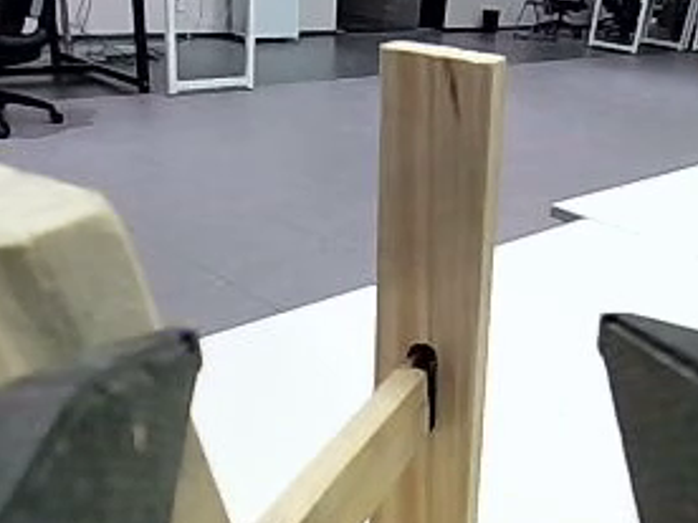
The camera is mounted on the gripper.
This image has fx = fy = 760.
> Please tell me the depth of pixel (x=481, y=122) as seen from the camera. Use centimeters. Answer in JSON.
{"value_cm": 19.5}
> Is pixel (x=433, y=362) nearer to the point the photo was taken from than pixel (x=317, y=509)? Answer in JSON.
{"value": false}
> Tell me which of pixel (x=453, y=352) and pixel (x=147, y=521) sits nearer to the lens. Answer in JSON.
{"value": "pixel (x=147, y=521)"}
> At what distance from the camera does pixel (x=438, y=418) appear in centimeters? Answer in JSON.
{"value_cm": 22.9}
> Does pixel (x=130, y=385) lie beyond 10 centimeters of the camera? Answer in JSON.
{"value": false}
